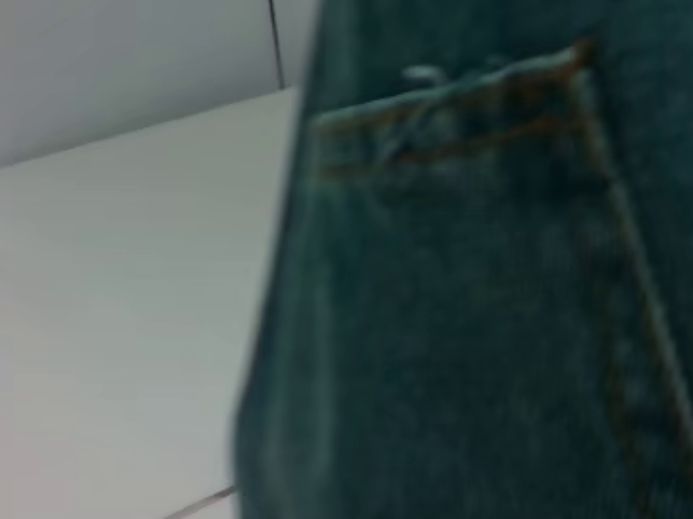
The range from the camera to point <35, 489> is 42.4 centimeters.
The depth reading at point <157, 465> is 42.7 centimeters.
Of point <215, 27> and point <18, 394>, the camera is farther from point <215, 27>.
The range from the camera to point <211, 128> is 94.5 centimeters.
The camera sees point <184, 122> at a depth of 97.8 centimeters.
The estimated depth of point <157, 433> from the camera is 45.0 centimeters.
